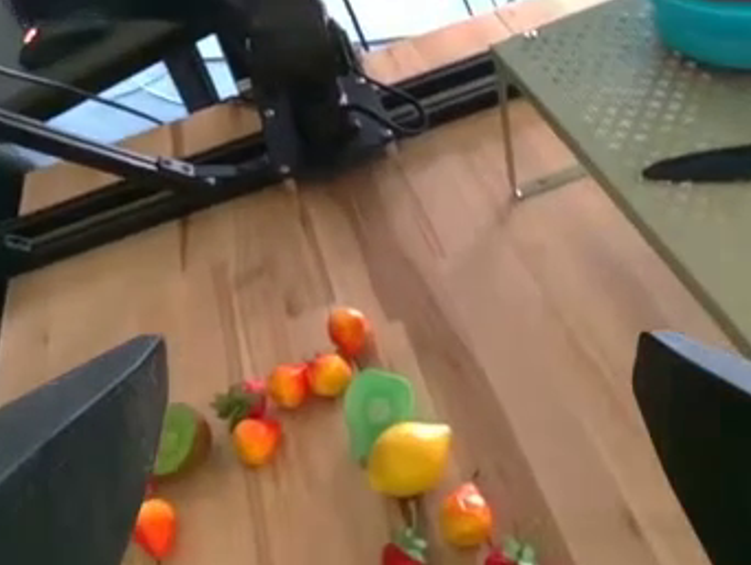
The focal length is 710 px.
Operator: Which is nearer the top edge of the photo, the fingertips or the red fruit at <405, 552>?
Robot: The fingertips are closer to the top edge than the red fruit at <405, 552>.
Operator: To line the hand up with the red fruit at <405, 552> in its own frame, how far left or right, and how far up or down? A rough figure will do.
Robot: The gripper should go 2 cm right and 27 cm down.
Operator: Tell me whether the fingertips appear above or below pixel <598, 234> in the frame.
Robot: In the frame, the fingertips are below pixel <598, 234>.
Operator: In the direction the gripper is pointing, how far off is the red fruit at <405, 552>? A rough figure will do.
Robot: 23 cm more.
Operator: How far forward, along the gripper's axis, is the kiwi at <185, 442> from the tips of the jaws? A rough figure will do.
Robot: 32 cm or so.
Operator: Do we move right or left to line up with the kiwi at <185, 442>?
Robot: The kiwi at <185, 442>? left.
